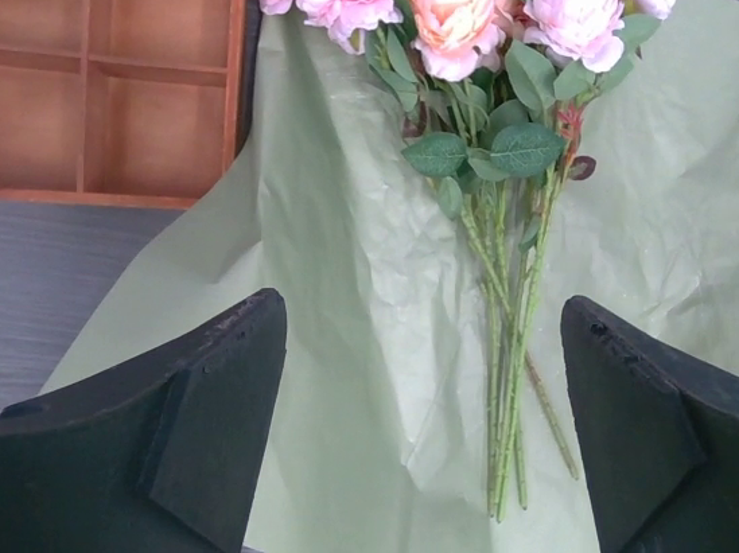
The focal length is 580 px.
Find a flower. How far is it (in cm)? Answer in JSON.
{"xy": [452, 4], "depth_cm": 36.3}
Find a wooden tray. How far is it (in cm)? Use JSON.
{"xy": [51, 15], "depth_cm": 37.6}
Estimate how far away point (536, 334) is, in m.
0.469
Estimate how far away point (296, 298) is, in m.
0.334
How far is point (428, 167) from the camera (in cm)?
38.3
